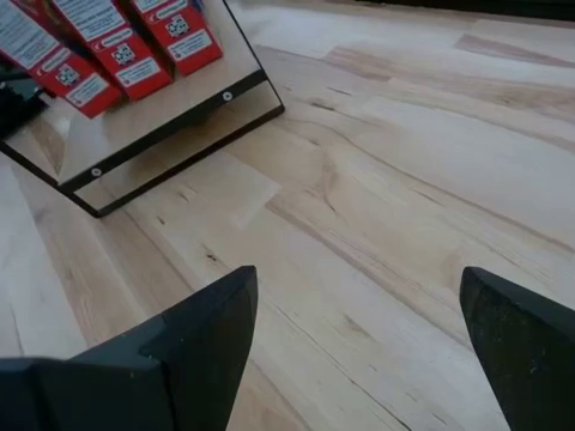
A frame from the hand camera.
How far is point (x=466, y=262) from point (x=133, y=183)? Roughly is fine. Answer in a sentence. The 3D distance between point (x=466, y=262) and point (x=133, y=183) comes to 32 centimetres.
Looking at this photo, what's the depth of point (x=439, y=201)? Roughly is fine. Answer in a sentence. The camera sees point (x=439, y=201) at a depth of 24 centimetres.
Let me know the depth of point (x=133, y=183). Roughly is fine. Answer in a sentence. The distance from the camera to point (x=133, y=183) is 40 centimetres.
How far does the camera sit from point (x=466, y=262)? Roughly is fine. Answer in a sentence. The range from the camera to point (x=466, y=262) is 20 centimetres.
How far does point (x=488, y=395) lie from the point of view of this shot? Roughly is fine. Answer in a sentence. The depth at point (x=488, y=395) is 16 centimetres.
